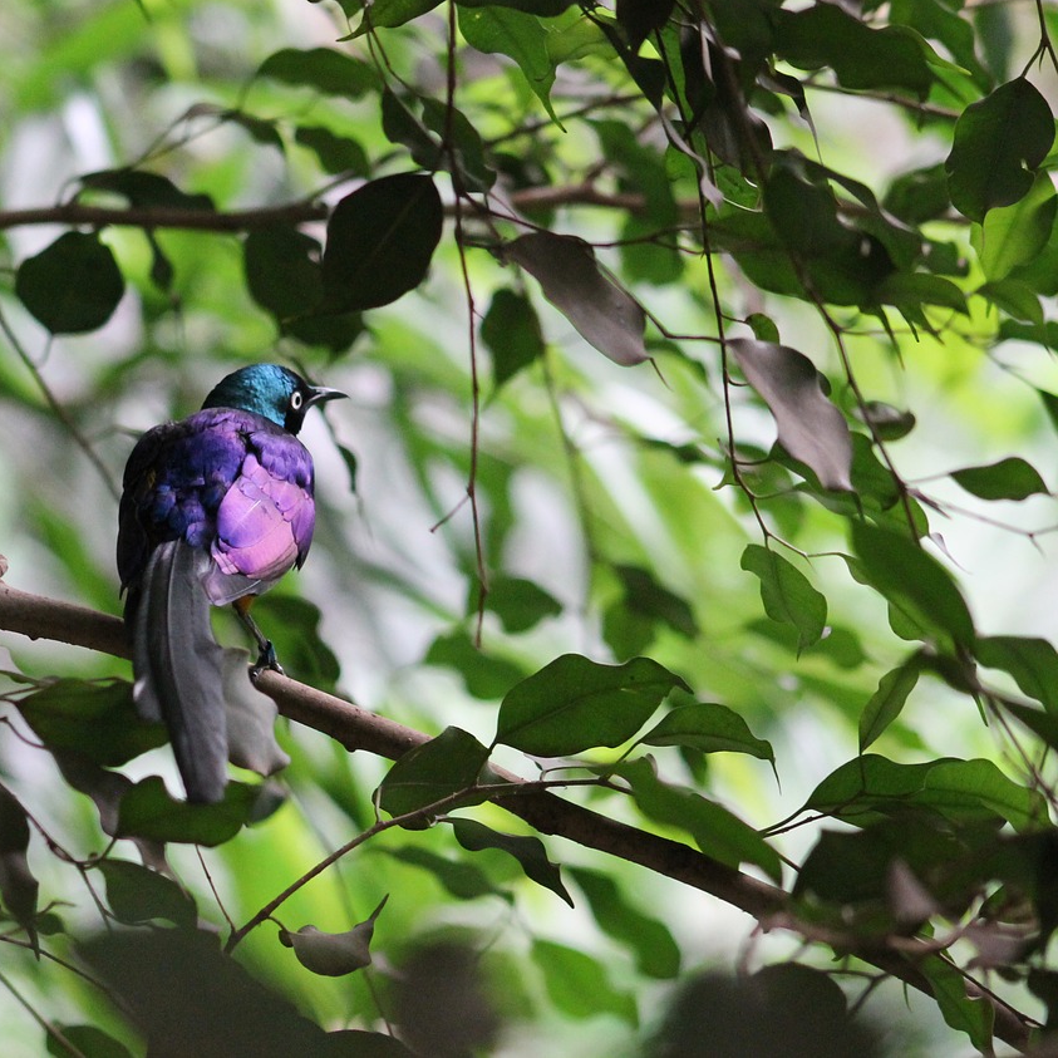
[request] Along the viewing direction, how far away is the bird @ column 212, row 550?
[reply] It's roughly 108 centimetres from the lens.
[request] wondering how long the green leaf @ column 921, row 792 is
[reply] About 10 centimetres, I think.
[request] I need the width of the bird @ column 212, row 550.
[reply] Just about 11 centimetres.
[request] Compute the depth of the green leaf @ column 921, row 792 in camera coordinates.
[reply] 86 centimetres, roughly.
